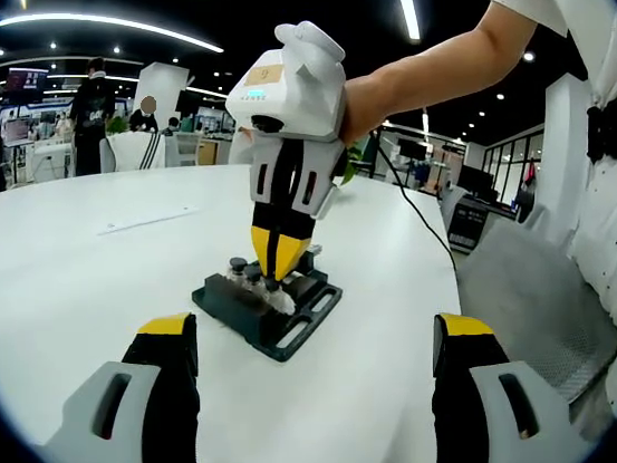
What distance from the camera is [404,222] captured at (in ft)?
2.640

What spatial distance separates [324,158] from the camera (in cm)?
17.8

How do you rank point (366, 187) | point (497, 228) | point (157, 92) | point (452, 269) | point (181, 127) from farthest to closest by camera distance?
point (157, 92) > point (181, 127) > point (366, 187) > point (452, 269) > point (497, 228)

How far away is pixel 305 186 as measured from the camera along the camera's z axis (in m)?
0.188

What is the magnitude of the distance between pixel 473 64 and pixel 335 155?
19.0cm

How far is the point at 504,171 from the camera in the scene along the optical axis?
3.948 metres

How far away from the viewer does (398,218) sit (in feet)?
2.801

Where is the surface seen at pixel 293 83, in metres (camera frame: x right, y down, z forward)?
(-0.009, -0.085, 0.116)

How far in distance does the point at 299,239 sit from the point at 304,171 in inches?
2.22

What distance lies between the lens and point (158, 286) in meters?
0.260

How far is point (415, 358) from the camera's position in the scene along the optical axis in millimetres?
224

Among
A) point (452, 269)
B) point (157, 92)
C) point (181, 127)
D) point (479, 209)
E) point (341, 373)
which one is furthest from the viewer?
point (157, 92)

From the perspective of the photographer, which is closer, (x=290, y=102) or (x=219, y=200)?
(x=290, y=102)

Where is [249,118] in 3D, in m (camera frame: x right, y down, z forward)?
(-0.039, -0.074, 0.140)

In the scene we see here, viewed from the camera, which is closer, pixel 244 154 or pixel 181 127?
pixel 244 154

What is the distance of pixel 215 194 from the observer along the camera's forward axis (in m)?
0.696

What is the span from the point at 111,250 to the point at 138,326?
0.191 m

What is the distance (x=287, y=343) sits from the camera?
8.99 inches

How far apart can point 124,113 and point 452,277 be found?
6470 millimetres

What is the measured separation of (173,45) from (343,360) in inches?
206.38

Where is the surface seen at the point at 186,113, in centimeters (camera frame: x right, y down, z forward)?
(-196.4, -186.4, 307.2)

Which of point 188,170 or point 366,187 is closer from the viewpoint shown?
point 188,170

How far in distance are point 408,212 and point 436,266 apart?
561 mm
